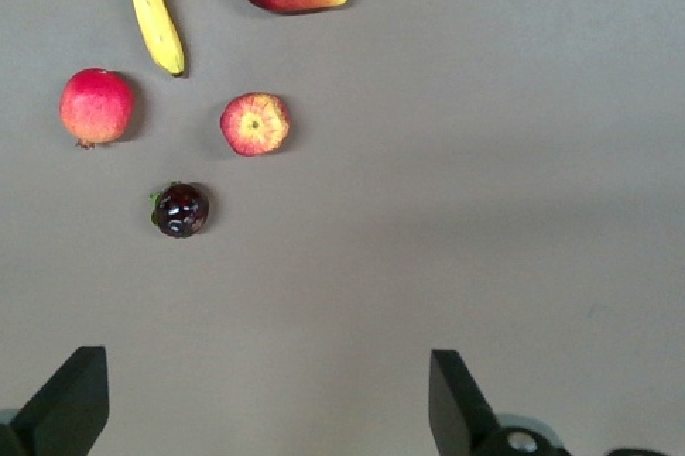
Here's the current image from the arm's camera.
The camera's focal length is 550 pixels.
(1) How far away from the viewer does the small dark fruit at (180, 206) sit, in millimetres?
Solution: The small dark fruit at (180, 206) sits about 598 millimetres away.
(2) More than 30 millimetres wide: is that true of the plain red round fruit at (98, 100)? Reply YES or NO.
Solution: YES
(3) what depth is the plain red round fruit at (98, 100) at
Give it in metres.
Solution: That's 0.564 metres.
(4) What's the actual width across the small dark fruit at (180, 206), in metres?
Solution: About 0.060 metres across.
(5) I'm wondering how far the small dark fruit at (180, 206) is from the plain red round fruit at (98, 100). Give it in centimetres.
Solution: Just about 14.0 centimetres.
